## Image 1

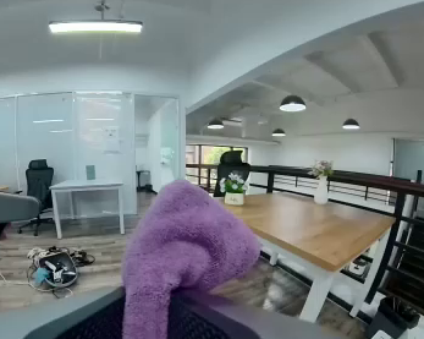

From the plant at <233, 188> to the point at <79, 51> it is 3.84m.
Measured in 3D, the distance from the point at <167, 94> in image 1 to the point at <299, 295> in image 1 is 3.75m.
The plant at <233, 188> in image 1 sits 1.21m from the camera.
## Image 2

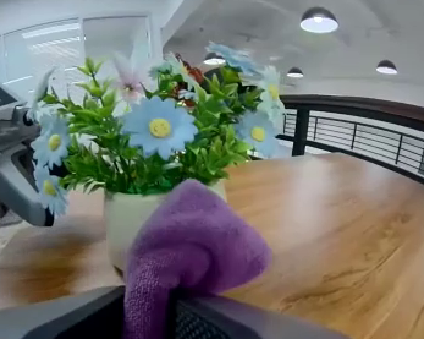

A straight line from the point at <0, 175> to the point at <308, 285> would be 0.29m long.
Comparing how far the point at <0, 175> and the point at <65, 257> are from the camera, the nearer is the point at <0, 175>.
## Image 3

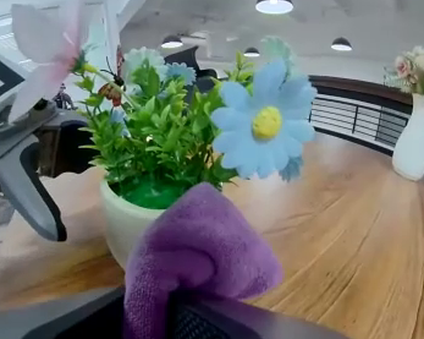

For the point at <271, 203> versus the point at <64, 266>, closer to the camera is the point at <64, 266>.
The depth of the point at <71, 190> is 0.27m.
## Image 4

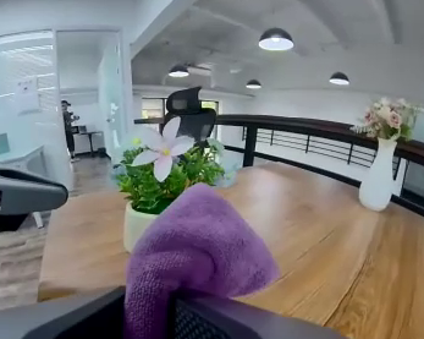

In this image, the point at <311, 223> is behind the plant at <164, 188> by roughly 0.17m.
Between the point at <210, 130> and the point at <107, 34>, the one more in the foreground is the point at <210, 130>.
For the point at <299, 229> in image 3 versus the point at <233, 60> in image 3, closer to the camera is the point at <299, 229> in image 3.
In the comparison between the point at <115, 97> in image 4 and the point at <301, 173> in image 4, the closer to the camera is the point at <301, 173> in image 4.
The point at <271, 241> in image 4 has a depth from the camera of 0.33m.
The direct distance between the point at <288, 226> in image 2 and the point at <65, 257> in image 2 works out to 0.27m.
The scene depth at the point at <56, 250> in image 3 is 0.14m.
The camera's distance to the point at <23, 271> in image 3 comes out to 0.10m.
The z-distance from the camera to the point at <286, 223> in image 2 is 0.25m.
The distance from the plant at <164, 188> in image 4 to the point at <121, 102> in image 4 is 2.83m.
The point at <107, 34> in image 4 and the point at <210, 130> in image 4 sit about 2.58m from each other.
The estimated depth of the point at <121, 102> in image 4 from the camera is 2.53m.
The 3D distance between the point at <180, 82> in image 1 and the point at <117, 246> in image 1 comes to 3.37m.
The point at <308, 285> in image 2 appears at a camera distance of 0.15m.
